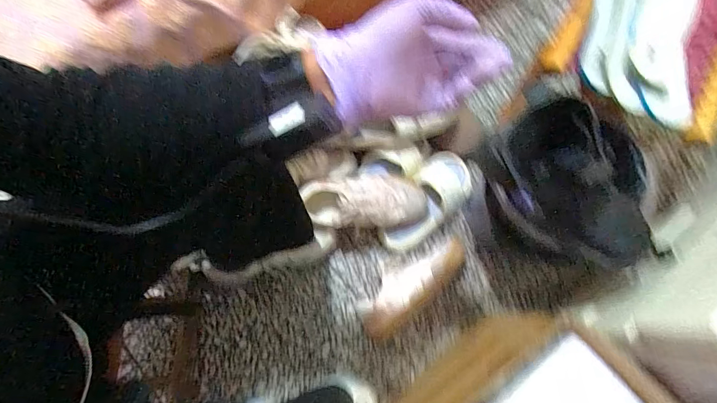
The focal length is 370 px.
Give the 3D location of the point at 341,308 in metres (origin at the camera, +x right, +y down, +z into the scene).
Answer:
(-0.033, 0.214, 0.728)

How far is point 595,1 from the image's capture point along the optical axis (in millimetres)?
519

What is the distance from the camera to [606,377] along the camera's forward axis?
0.437 m

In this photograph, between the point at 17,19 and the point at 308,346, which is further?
the point at 308,346

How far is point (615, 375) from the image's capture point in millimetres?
440

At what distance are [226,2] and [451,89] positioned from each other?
381 millimetres

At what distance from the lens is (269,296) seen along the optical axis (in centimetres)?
73.5

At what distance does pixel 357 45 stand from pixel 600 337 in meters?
0.445

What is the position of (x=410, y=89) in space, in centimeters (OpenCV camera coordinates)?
(3.9, -8.6, 27.9)

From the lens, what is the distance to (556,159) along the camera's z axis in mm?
418

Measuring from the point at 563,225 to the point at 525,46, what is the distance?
67.0cm

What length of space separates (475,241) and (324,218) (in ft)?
1.091

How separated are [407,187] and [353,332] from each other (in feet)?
0.990

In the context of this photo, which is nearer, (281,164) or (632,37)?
(281,164)

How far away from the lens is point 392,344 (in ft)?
2.318

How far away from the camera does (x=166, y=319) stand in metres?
0.727

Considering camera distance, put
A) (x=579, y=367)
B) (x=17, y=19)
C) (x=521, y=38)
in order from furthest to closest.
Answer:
(x=521, y=38) → (x=17, y=19) → (x=579, y=367)

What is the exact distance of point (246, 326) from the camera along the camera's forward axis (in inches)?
28.52

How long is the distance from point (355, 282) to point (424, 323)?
157 mm

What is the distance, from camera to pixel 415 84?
0.281 metres

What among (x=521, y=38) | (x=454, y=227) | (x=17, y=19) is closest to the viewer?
(x=17, y=19)

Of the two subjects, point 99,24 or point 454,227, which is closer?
point 99,24

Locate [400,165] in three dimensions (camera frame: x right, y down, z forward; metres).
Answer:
(0.084, -0.072, 0.735)
